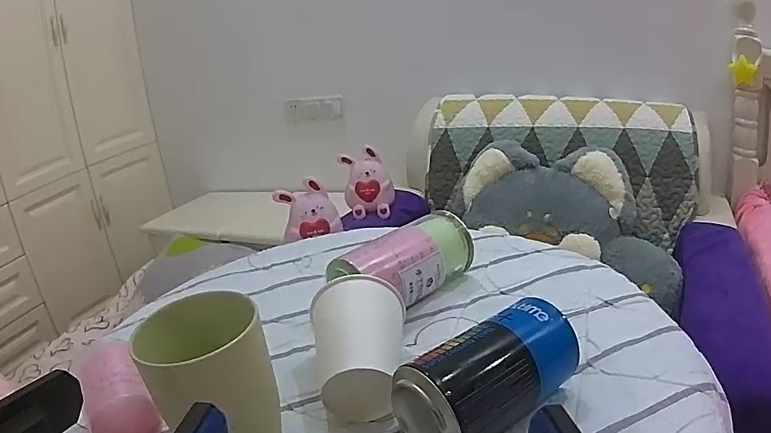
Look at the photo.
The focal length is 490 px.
is the blue-and-black spray can over 4.4cm wide
Reply YES or NO.
Answer: YES
camera to the green cup distance pls
Reply in plain English.
Answer: The camera sees the green cup at a depth of 23.2cm.
What's the z-distance of the blue-and-black spray can from the camera? Reply in plain English.
Answer: The blue-and-black spray can sits 25.3cm from the camera.
